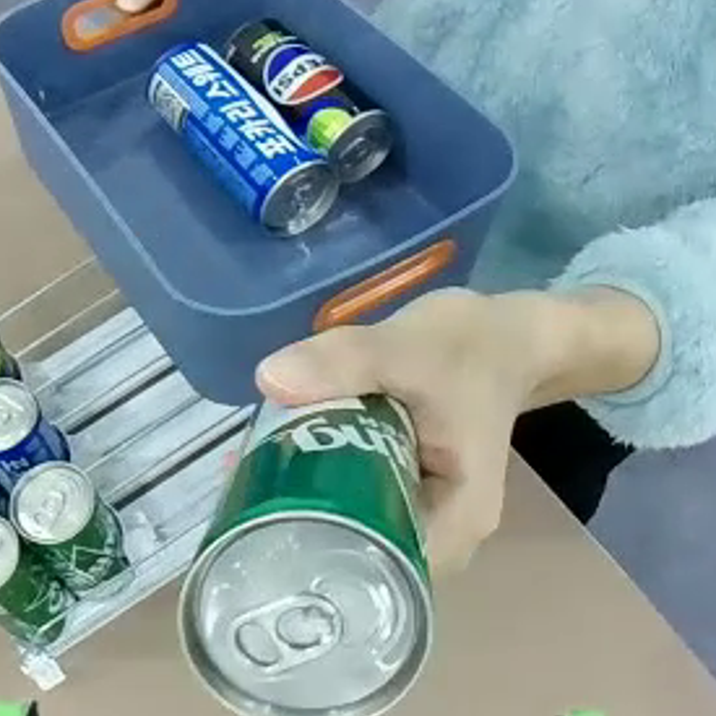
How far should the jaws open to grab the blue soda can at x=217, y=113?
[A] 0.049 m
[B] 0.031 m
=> [A]
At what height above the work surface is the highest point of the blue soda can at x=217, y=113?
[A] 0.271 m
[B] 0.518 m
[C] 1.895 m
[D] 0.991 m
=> [A]
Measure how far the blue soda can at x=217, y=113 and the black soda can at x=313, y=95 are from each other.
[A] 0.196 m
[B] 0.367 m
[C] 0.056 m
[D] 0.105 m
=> [C]
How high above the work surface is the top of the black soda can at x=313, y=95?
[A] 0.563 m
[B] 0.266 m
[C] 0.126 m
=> [B]
